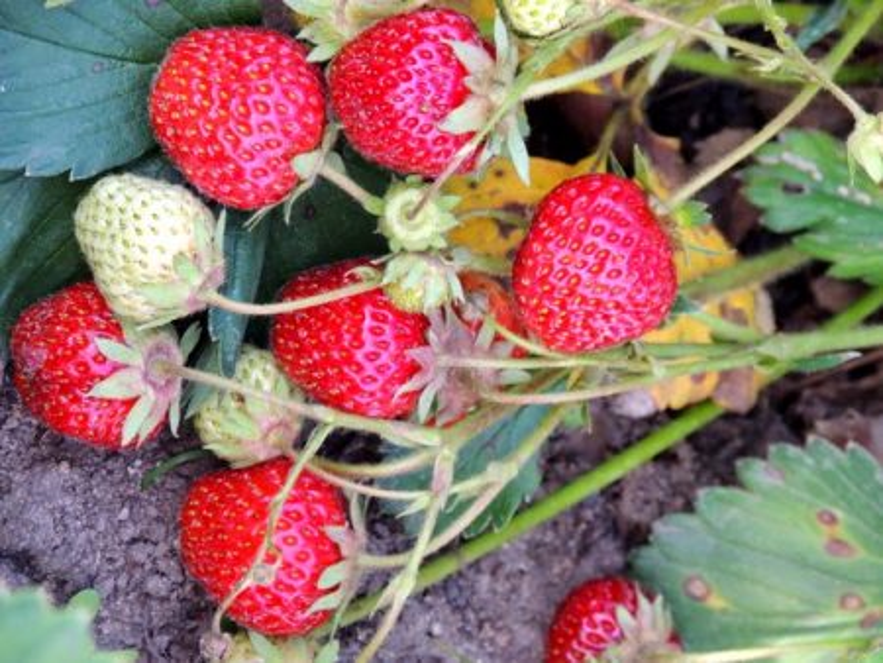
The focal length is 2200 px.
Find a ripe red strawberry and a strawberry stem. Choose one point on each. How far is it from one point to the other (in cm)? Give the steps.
Ripe red strawberry: pixel (238, 112), depth ≈ 34.8 cm
Strawberry stem: pixel (316, 410), depth ≈ 34.4 cm
Difference across the image ≈ 4.9 cm
Depth difference = 34.8 - 34.4 = 0.4 cm
Distance = √(difference across the image² + depth difference²) = √(4.9² + 0.4²) = 4.9 cm
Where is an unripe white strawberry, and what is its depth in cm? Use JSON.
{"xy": [150, 248], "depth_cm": 34.2}
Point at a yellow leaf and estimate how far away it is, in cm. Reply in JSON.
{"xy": [695, 332], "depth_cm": 44.8}
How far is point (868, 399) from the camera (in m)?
0.47
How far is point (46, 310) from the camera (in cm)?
36.1
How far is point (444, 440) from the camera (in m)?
0.36
